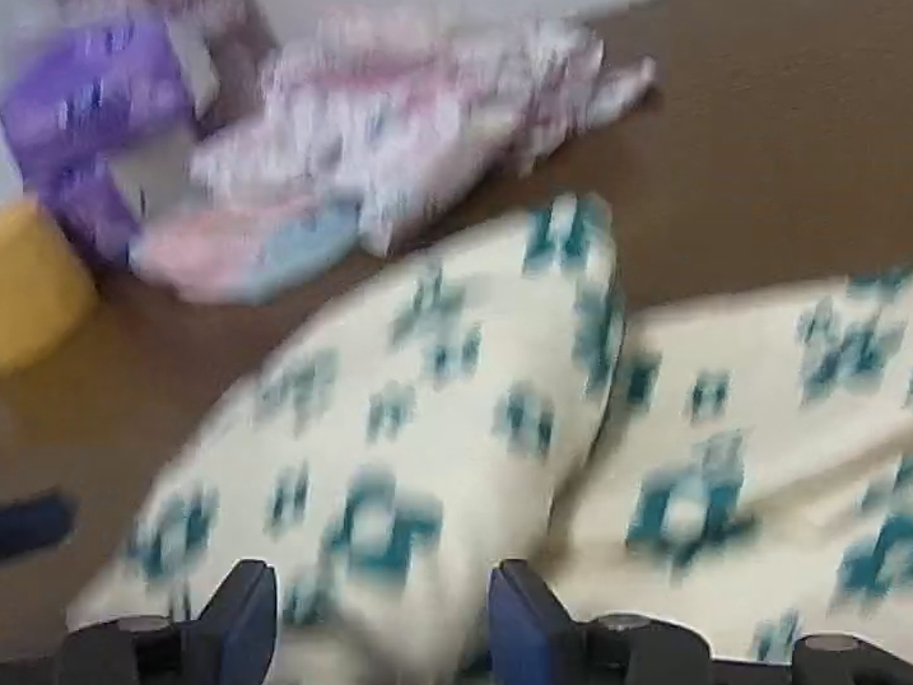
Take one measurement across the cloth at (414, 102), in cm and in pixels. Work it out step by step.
Real size ≈ 19.8 cm
Edges: (240, 204), (552, 23)
Size in the image = sqrt((552 - 240)^2 + (204 - 23)^2) = 361 px
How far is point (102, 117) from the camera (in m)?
0.59
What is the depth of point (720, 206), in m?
0.34
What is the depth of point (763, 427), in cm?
21.5
